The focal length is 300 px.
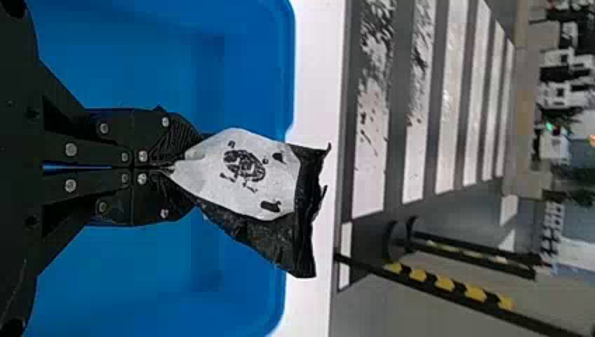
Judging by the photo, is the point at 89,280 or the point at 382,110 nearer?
the point at 89,280

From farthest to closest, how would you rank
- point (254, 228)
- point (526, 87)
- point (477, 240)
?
1. point (526, 87)
2. point (477, 240)
3. point (254, 228)

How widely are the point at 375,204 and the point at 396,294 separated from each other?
0.788 m

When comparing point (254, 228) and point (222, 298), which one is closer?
point (254, 228)

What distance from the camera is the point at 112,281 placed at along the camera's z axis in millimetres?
260

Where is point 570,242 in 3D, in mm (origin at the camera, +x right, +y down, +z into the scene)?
(7954, 2187, 8780)

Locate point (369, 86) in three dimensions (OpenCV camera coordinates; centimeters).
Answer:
(46.1, -52.0, 194.6)

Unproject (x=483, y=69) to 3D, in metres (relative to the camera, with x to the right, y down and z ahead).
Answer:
(2.387, -1.261, 3.873)

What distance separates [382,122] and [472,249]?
1.122 m

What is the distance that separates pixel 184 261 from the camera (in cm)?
30.4

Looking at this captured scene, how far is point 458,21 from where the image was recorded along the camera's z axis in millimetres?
3045

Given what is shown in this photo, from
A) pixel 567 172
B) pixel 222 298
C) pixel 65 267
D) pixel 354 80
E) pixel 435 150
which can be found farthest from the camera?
pixel 567 172

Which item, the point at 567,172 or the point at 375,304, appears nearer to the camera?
the point at 375,304

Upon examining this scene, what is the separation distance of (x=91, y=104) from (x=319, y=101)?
0.900ft

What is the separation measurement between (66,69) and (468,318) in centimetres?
245.1

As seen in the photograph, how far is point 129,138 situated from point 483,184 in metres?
5.150

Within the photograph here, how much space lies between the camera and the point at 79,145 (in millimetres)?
113

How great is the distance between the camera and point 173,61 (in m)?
0.278

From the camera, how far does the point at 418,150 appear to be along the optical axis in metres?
2.614

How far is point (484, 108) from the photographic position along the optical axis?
13.598 ft

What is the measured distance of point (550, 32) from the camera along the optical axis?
5157mm

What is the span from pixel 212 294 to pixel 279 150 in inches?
9.02

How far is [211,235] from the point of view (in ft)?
1.039
